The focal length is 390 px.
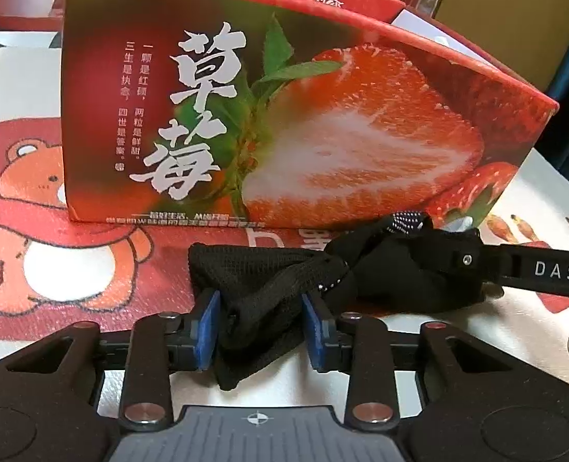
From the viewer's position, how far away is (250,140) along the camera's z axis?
172mm

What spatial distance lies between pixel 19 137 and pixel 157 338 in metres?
0.21

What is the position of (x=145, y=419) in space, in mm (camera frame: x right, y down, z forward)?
(-23, 33, 58)

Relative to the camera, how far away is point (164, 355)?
0.08 m

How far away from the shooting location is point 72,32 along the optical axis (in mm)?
114

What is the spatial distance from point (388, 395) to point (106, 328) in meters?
0.12

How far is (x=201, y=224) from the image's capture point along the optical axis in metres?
0.20

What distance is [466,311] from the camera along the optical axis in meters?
0.23

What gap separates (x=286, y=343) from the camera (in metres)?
0.15

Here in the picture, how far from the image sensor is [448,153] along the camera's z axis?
0.22 meters

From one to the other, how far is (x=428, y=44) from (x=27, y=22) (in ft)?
1.97

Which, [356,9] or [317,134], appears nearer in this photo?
[317,134]

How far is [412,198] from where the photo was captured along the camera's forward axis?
0.769 feet

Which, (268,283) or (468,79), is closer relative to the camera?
(268,283)

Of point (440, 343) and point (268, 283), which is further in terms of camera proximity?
point (268, 283)

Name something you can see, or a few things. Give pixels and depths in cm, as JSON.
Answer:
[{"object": "strawberry box", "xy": [307, 102], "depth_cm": 16.6}]

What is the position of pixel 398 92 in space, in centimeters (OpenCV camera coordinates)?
(5.6, -6.6, 17.4)

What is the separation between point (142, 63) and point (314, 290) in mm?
112
